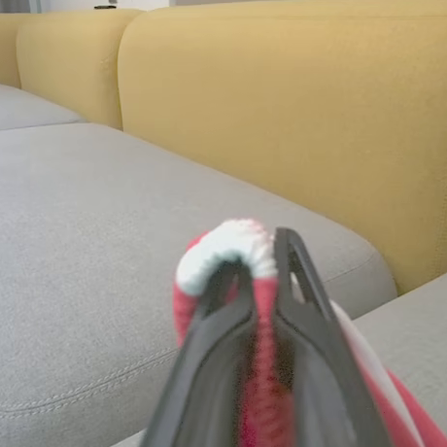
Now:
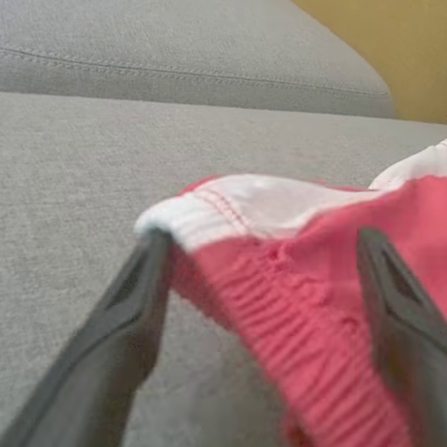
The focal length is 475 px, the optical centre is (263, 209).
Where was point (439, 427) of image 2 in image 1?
on the gripper
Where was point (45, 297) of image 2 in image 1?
out of view
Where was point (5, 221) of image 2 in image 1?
out of view
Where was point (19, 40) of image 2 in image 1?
[24, 395]
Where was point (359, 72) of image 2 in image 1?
[339, 249]
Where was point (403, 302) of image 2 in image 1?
moved
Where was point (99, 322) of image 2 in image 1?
moved
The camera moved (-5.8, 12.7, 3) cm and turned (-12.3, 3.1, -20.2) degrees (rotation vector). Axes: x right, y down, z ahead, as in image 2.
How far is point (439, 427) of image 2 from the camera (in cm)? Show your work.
Same point in image 1: it moves with the camera, so can't triangulate
Depth by eye: about 6.7 cm
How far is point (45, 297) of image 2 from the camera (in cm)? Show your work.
Same point in image 1: out of view, so can't triangulate
Depth by eye: about 13.8 cm
